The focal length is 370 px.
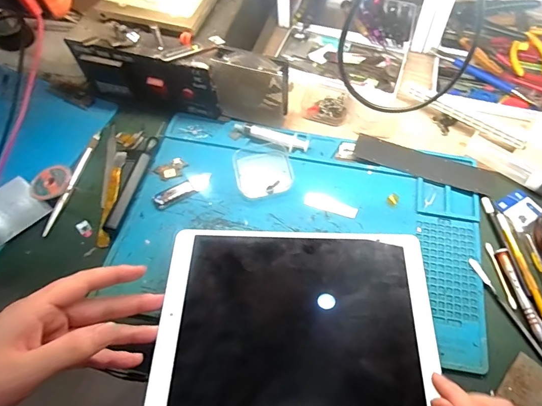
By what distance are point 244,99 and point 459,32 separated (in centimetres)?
33.6

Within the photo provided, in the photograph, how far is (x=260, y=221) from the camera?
1.340 feet

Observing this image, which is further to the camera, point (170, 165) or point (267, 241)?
point (170, 165)

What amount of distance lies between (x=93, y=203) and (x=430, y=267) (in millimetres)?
371

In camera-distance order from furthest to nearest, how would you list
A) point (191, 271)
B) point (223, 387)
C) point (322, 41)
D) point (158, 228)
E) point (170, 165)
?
point (322, 41)
point (170, 165)
point (158, 228)
point (191, 271)
point (223, 387)

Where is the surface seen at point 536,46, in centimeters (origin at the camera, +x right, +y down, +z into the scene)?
(37.3, -22.1, 48.7)

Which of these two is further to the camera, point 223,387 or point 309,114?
point 309,114

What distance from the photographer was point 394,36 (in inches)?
20.99

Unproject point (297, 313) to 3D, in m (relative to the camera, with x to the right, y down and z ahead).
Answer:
(0.026, 0.104, 0.342)

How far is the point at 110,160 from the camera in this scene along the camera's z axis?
0.46 meters

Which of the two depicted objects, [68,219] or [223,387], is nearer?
[223,387]

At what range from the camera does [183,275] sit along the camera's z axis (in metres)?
0.36

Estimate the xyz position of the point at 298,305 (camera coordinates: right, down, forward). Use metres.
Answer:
(0.027, 0.097, 0.346)

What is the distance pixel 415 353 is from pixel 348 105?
0.31 metres

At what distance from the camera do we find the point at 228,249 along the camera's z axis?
37.7 cm

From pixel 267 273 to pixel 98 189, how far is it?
223 mm

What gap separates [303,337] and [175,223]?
184 millimetres

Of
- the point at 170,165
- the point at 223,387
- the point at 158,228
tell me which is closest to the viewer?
the point at 223,387

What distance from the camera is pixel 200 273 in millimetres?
365

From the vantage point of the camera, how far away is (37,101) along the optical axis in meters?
0.52

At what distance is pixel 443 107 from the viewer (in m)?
0.45

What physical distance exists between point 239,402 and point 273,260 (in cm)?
12.8

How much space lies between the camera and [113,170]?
1.481 ft
